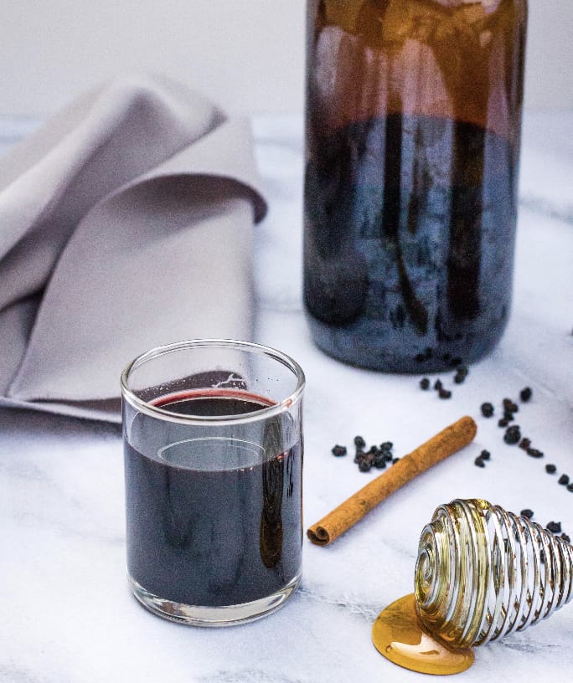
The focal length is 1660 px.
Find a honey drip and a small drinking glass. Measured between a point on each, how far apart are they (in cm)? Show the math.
Honey drip: at (415, 642), depth ≈ 53.7 cm
Small drinking glass: at (212, 480), depth ≈ 52.3 cm
Offset across the image ≈ 8.4 cm
Depth offset = 53.7 - 52.3 = 1.4 cm
Total distance = √(offset across the image² + depth offset²) = √(8.4² + 1.4²) = 8.5 cm
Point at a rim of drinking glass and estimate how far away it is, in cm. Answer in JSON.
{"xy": [214, 418], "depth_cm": 51.6}
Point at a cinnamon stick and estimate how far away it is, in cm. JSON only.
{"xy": [392, 481], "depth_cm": 61.6}
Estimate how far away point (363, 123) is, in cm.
67.1
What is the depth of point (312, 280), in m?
0.716
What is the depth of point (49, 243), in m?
0.757
